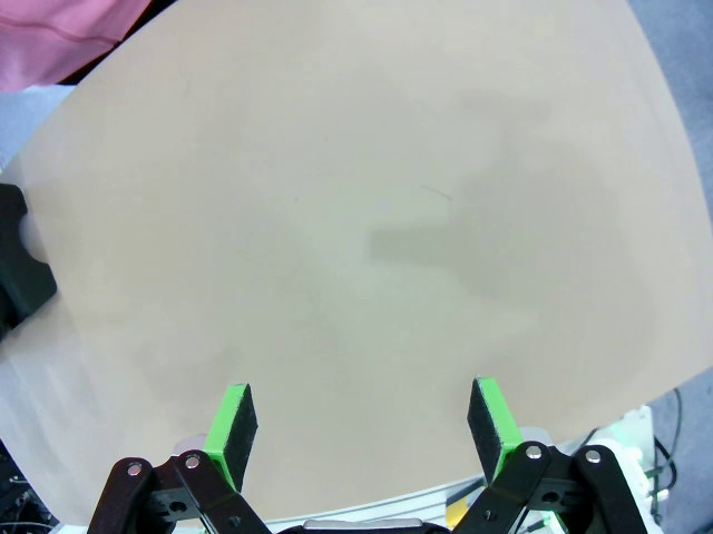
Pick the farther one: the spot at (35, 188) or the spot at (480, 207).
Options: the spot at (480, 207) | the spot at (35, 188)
the spot at (35, 188)
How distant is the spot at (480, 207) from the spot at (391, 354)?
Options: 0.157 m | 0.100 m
0.157 m
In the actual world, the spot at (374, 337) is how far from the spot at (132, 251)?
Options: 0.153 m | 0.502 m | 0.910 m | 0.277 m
0.277 m
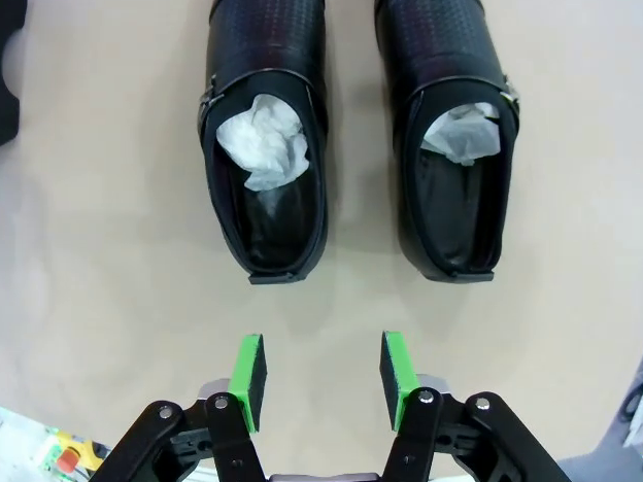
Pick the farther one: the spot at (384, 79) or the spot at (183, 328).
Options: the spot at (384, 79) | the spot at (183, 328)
the spot at (183, 328)
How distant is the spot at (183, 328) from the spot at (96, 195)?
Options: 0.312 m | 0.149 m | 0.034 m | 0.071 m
0.149 m
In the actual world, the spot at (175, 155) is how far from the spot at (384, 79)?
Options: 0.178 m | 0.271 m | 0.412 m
0.178 m
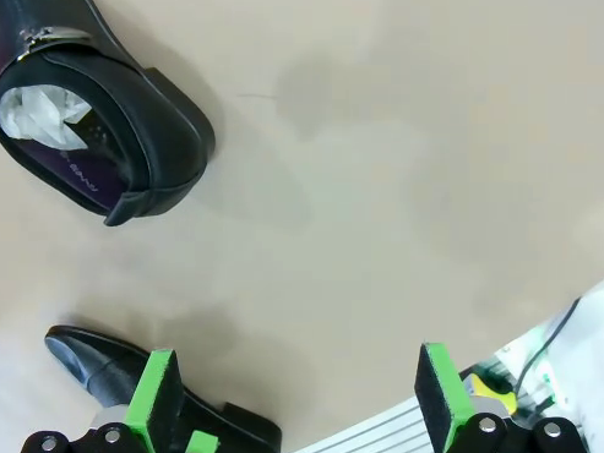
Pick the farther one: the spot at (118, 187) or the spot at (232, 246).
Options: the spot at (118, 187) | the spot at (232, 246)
the spot at (232, 246)
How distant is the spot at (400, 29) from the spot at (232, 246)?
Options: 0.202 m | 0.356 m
0.202 m
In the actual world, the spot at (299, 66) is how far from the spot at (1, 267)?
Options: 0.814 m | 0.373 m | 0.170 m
0.373 m
